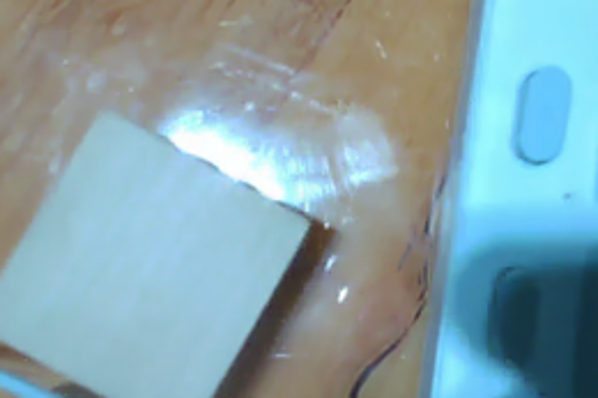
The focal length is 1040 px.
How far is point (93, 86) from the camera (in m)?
0.255
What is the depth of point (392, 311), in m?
0.253
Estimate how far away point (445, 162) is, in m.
0.254
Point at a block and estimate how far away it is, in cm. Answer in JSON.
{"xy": [150, 261], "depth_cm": 20.5}
